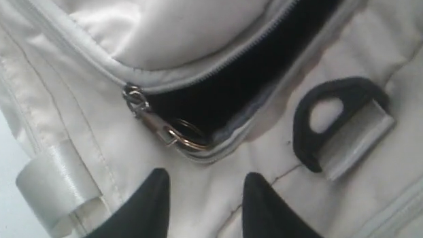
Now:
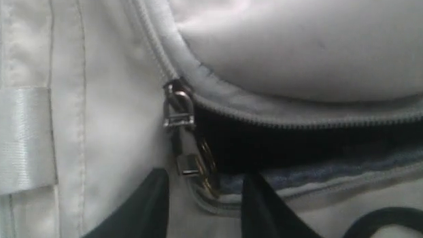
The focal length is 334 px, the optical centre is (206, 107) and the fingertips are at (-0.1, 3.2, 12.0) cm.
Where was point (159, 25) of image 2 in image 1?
[100, 61]
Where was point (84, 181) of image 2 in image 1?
[115, 183]
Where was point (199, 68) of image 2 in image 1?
[134, 71]
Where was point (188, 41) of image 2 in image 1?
[120, 60]
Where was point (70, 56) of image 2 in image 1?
[73, 113]
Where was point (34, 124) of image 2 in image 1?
[69, 162]
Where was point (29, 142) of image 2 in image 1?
[71, 174]
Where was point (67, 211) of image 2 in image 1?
[113, 206]
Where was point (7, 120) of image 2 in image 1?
[52, 167]
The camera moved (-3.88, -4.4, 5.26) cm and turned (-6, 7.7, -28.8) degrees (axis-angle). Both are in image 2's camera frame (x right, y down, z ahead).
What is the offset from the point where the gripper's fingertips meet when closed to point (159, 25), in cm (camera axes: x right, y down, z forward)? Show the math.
Match in image 1: (100, 61)
Lens distortion: small
Without the rotation = (100, 61) rotated by (6, -7.7, 28.8) degrees = (94, -38)
Shift in x = 94 - 159 = -65 px
Pixels from centre = 94 - 206 = -112 px
Depth = (focal length * move right - pixels from centre * move ahead) / shift = (334 * (-3.88) - (-112) * 5.26) / (-65) = (-1295.92 - (-589.12)) / (-65) = -706.8 / (-65) = 10.9 cm
Right of the camera = (x - centre x) * depth / focal length = (159 - 206) * 10.9 / 334 = -1.5 cm
Down from the camera = (y - centre y) * depth / focal length = (25 - 107) * 10.9 / 334 = -2.7 cm
From the fingertips = (right, down, depth) - fingertips = (-1.5, -2.7, 10.9) - (-0.1, 3.2, 12.0) = (-1.4, -5.9, -1.1) cm
Is that point where the fingertips would close? no
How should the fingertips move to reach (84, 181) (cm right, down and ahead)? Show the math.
Match in image 1: (115, 183)
Lens distortion: small
Without the rotation = (115, 183) rotated by (6, -7.7, 28.8) degrees = (49, 85)
Shift in y = 85 - 181 = -96 px
Pixels from centre = 85 - 107 = -22 px
Depth = (focal length * move down - pixels from centre * move ahead) / shift = (334 * (-4.4) - (-22) * 5.26) / (-96) = (-1469.6 - (-115.72)) / (-96) = -1353.88 / (-96) = 14.1 cm
Right of the camera = (x - centre x) * depth / focal length = (84 - 206) * 14.1 / 334 = -5.2 cm
Down from the camera = (y - centre y) * depth / focal length = (181 - 107) * 14.1 / 334 = 3.1 cm
From the fingertips = (right, down, depth) - fingertips = (-5.2, 3.1, 14.1) - (-0.1, 3.2, 12.0) = (-5.1, -0.1, 2.1) cm
Is that point where the fingertips would close? no
